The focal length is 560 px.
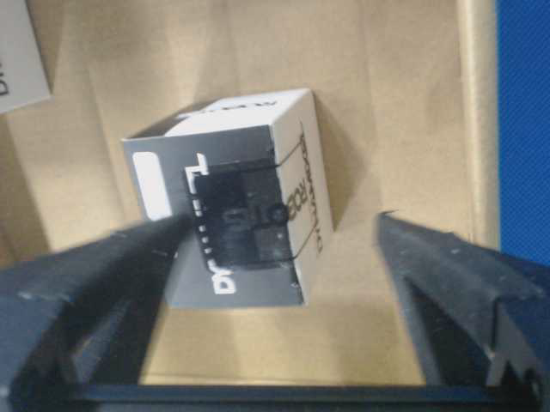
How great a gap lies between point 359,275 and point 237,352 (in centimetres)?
7.2

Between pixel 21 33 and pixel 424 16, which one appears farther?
pixel 21 33

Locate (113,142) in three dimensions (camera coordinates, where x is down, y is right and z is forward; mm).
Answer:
(-29, -65, 228)

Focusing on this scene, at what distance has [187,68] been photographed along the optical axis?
0.677 feet

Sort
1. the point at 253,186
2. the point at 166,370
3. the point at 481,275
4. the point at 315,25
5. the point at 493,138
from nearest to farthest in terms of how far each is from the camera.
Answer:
the point at 481,275
the point at 493,138
the point at 253,186
the point at 315,25
the point at 166,370

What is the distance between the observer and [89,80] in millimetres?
220

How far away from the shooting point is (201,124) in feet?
0.550

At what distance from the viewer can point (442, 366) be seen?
12.4 centimetres

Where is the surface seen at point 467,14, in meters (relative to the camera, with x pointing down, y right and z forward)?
(-0.040, 0.040, 0.113)

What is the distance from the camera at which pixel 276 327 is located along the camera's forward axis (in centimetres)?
24.2

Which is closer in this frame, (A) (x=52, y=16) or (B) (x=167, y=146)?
(B) (x=167, y=146)

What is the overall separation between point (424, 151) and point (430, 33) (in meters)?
0.039

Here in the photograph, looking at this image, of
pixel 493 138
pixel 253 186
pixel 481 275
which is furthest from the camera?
pixel 253 186

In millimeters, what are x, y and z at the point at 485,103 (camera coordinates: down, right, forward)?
(-24, 46, 119)

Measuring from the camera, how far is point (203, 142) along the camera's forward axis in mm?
157

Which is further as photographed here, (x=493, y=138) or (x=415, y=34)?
(x=415, y=34)

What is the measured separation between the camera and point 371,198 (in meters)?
0.206

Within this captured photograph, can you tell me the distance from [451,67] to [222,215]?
8.9 cm

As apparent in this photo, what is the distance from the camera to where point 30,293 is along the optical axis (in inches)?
3.63

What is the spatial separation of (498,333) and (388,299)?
0.129 meters

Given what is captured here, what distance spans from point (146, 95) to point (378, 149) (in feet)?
0.298

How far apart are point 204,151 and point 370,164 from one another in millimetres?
70

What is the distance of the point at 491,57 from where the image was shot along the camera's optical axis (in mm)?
117
